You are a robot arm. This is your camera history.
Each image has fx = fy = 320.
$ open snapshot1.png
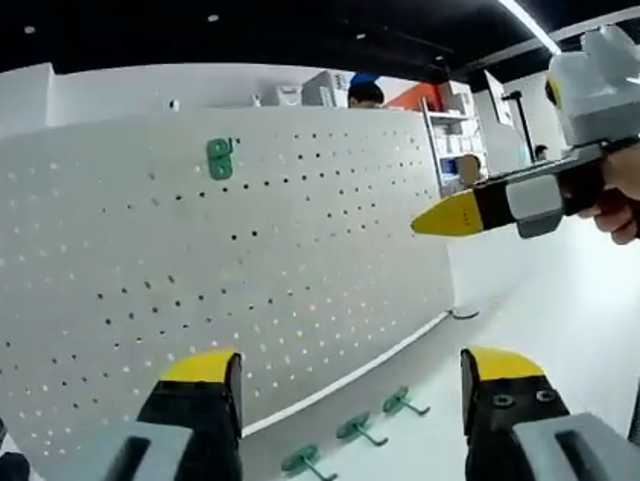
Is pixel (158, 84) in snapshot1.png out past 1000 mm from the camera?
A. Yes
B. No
A

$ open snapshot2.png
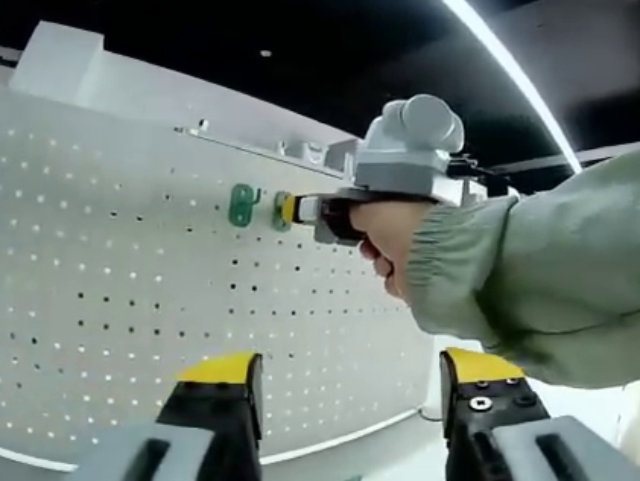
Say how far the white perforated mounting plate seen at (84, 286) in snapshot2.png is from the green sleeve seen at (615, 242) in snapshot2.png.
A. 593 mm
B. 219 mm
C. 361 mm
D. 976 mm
C

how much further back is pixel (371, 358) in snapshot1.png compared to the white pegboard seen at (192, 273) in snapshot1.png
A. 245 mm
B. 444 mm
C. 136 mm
C

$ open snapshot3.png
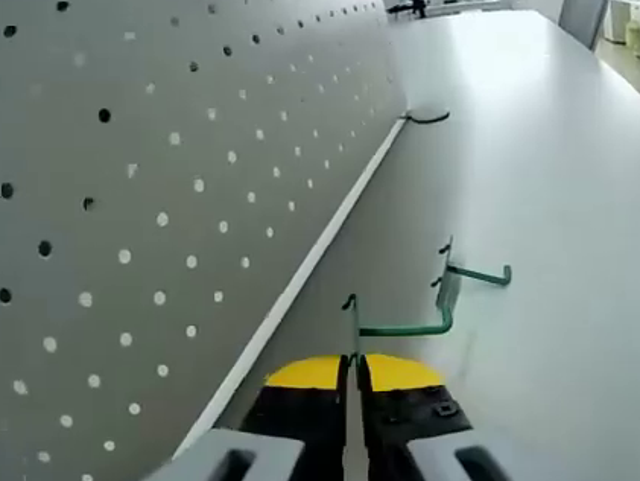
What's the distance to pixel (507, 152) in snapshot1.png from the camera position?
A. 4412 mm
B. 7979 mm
A

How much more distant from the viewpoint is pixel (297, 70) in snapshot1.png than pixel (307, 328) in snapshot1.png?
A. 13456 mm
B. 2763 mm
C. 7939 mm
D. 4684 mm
B

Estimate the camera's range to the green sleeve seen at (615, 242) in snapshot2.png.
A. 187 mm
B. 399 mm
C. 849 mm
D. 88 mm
D

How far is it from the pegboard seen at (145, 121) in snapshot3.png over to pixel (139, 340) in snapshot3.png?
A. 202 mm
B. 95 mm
B

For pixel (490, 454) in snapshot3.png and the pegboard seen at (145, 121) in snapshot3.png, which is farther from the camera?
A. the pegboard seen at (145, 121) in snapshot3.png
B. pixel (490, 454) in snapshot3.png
A

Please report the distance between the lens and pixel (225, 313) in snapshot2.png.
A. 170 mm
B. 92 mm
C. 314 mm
C

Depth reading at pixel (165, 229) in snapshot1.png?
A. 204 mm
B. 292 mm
B

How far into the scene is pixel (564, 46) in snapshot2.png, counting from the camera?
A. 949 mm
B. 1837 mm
B

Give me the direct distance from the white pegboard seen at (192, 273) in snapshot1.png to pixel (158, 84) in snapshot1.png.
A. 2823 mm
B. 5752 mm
A

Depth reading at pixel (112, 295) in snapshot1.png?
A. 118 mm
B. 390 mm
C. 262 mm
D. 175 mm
C

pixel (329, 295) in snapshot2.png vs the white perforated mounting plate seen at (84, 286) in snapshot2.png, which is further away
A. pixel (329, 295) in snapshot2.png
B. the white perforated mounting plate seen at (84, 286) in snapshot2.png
A

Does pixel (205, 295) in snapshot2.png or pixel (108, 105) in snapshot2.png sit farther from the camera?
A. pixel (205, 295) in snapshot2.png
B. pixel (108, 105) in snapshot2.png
B

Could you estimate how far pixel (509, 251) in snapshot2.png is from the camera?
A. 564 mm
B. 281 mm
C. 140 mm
C

